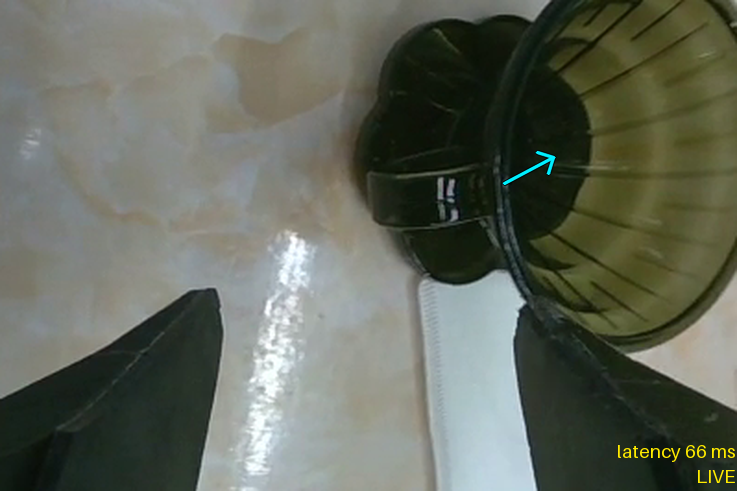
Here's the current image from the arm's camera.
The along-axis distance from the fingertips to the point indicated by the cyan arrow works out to 3.8 in.
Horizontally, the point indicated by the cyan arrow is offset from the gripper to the right.
